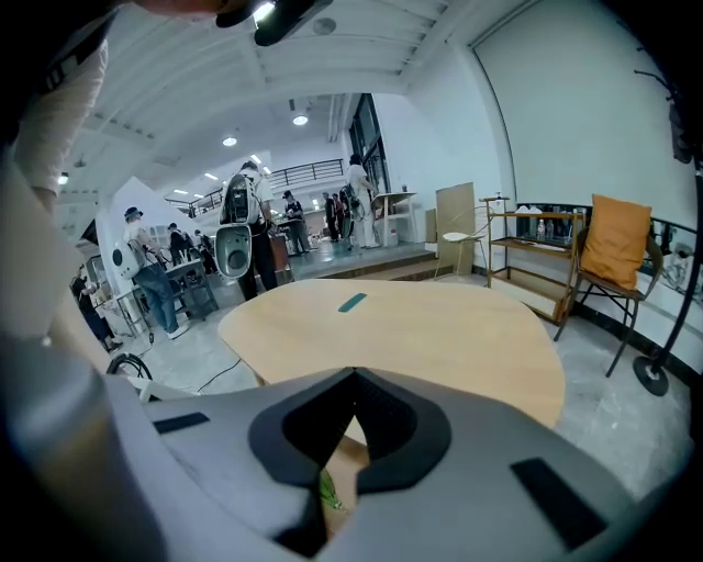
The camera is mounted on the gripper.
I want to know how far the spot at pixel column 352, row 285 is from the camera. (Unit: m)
0.640 m
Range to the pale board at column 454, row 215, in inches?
67.3 in
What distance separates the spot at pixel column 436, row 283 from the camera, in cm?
52.0 cm
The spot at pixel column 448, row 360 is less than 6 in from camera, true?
no
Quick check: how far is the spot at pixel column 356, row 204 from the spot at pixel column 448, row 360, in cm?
268.2 cm
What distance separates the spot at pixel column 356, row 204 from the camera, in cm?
250.9 cm
